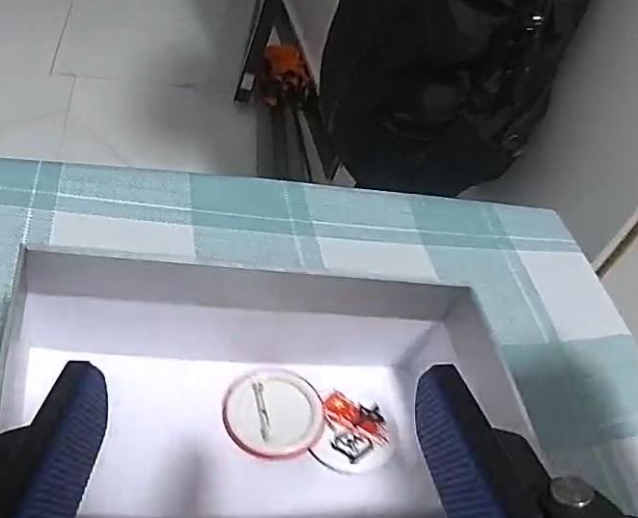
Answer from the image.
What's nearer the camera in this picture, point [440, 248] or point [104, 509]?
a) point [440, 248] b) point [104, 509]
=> b) point [104, 509]
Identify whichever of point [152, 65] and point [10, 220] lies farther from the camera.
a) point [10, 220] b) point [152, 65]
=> b) point [152, 65]
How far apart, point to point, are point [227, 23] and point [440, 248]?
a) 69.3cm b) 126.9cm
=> b) 126.9cm
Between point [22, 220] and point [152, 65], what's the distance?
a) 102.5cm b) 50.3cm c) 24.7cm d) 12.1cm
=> a) 102.5cm
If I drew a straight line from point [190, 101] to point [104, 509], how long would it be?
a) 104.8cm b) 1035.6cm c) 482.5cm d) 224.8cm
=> a) 104.8cm
